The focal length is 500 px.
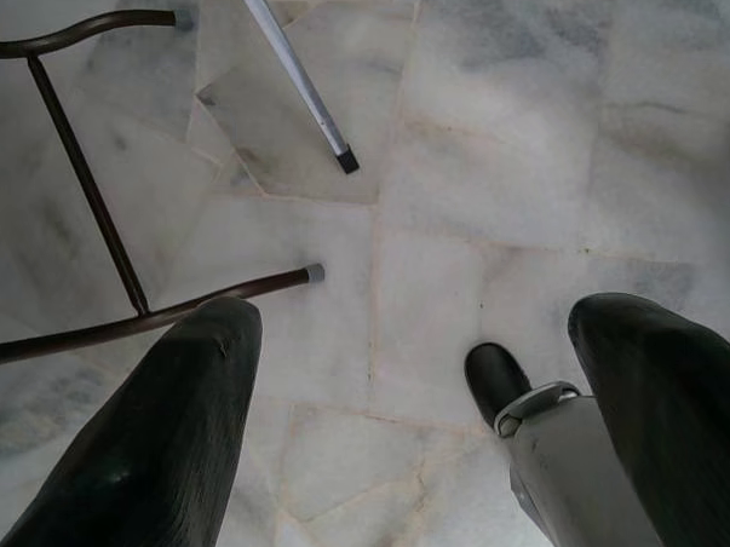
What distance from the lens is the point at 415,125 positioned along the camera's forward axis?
67.3 centimetres

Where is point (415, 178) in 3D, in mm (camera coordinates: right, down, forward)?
(69, -128, 664)

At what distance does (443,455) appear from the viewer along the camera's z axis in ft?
2.02

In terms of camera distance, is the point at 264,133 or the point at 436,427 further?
the point at 264,133

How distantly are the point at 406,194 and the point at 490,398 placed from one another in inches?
11.25

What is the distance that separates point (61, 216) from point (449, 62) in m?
0.67

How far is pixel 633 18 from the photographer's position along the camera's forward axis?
64.2 centimetres

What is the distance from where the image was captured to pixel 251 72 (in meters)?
0.73

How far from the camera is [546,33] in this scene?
65.9cm

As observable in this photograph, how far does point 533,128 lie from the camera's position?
64.6 centimetres

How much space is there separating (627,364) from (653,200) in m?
0.63

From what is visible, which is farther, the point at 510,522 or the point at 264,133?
the point at 264,133

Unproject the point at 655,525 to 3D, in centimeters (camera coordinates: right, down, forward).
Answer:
(4.5, 3.9, 7.5)

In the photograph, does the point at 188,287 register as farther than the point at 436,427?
Yes

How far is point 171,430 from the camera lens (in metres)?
0.06

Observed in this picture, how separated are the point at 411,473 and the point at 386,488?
0.04 m

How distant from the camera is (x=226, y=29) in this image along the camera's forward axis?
753 millimetres

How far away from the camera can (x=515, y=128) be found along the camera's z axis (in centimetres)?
65.0

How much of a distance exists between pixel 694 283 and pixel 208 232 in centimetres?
64.5

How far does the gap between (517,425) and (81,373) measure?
67.4cm

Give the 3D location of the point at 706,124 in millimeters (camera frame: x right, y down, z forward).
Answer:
(431, -189, 611)
